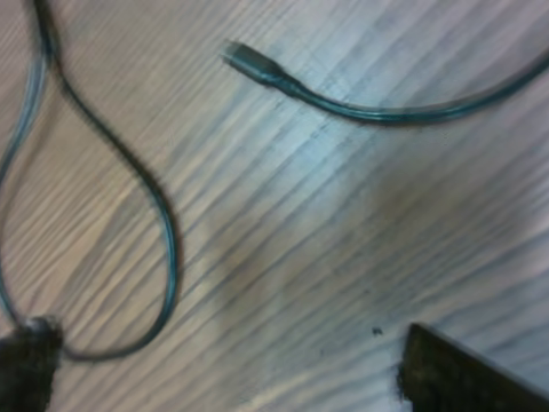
> please estimate depth for point (296, 57)
It's 6.2 in away.
> Point (191, 87) or point (132, 391), farther from camera?
The farther one is point (132, 391).
> Length of the straight line joining point (191, 87) and point (376, 213)?
It's about 4.0 in.
